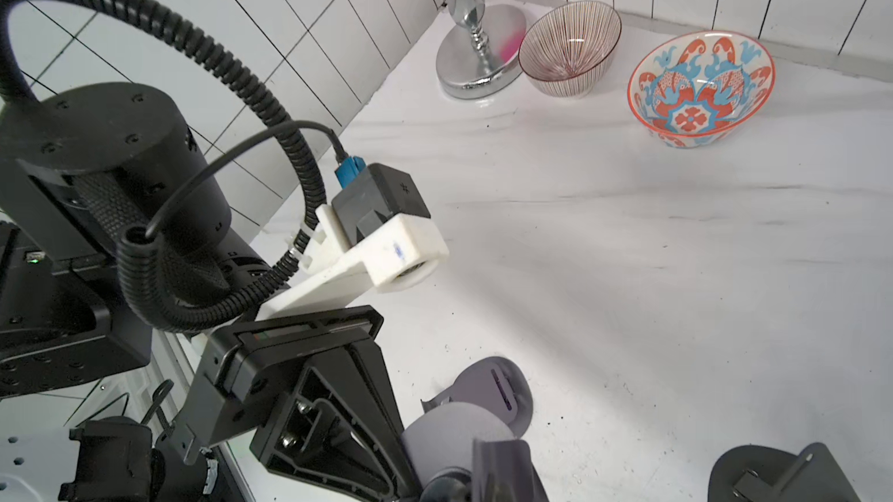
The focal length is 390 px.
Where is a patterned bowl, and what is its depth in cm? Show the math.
Pixel: (702, 82)
Opposite edges: (667, 42), (736, 127)
Apparent span = sqrt((736 - 667)^2 + (127 - 42)^2) = 109 px
Actual span: about 10.9 cm
Depth = focal length * actual span / apparent span = 390 * 10.9 / 109 = 39.0 cm
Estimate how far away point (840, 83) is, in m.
0.376
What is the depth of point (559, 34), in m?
0.485
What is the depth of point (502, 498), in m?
0.086
